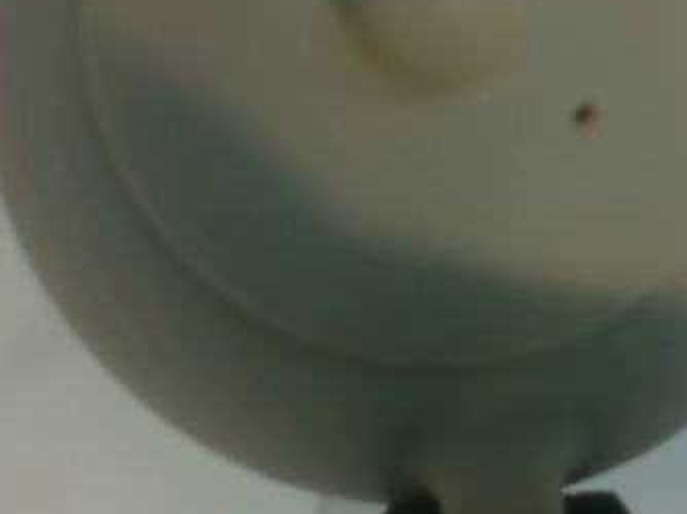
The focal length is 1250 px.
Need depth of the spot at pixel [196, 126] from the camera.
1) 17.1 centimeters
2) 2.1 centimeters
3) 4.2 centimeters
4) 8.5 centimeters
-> 1
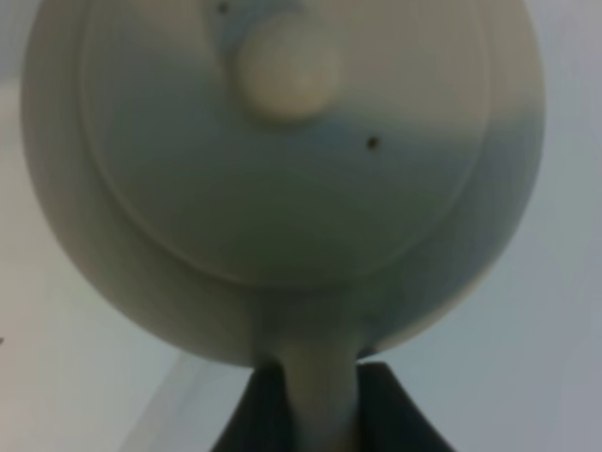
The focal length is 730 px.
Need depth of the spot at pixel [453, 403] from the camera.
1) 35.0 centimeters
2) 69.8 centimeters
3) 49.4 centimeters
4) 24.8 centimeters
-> 3
